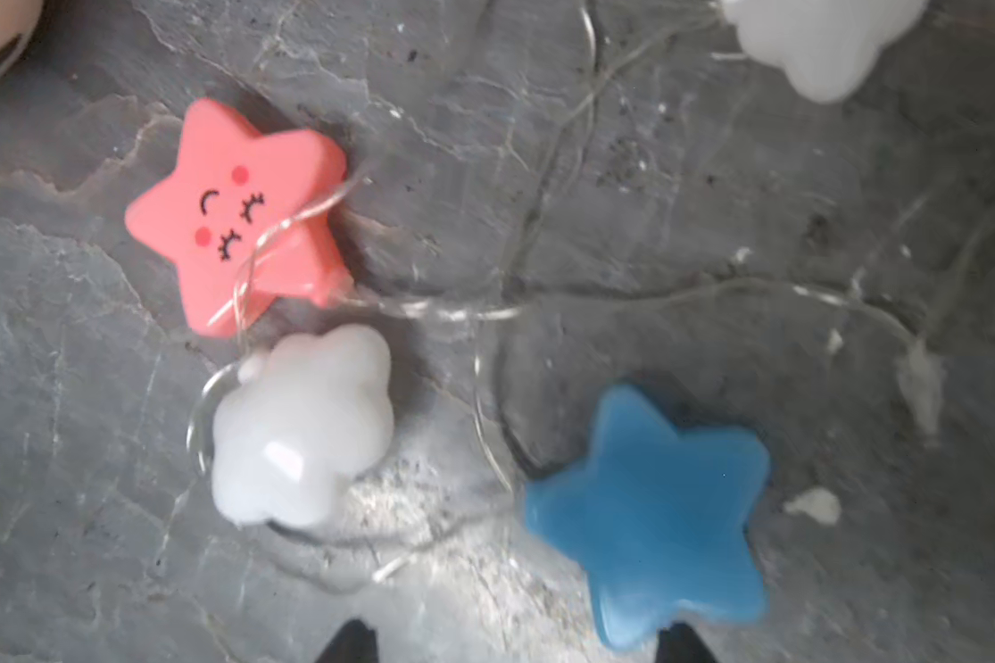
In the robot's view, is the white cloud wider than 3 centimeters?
yes
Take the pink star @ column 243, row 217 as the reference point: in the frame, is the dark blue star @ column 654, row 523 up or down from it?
down
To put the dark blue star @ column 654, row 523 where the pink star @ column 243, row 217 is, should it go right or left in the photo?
left
